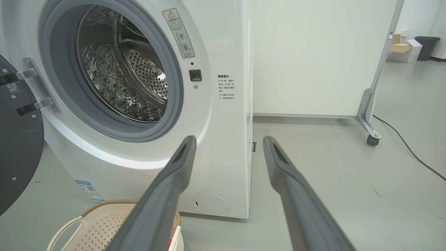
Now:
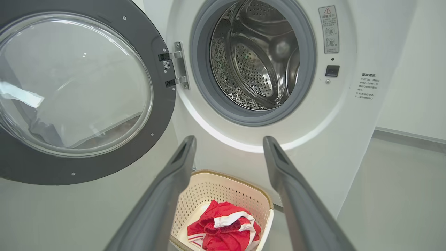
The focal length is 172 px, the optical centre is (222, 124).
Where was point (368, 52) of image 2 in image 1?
[216, 54]
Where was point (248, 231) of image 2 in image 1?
out of view
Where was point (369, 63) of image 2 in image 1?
[220, 65]
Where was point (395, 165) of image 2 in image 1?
[296, 143]
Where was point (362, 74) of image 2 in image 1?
[218, 75]
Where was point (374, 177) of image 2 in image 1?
hidden
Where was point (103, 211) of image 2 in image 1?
out of view
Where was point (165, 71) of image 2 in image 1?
[13, 96]
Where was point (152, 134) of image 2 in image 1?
[13, 178]
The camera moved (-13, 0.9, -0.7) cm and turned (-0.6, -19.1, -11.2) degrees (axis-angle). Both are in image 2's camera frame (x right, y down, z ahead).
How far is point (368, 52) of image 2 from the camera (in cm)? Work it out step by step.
Same point in image 1: (216, 54)
Lens distortion: too large to triangulate
Depth by eye ≈ 26.1 cm
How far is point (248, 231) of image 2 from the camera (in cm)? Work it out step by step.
Same point in image 1: out of view, so can't triangulate
Depth by eye ≈ 41.9 cm
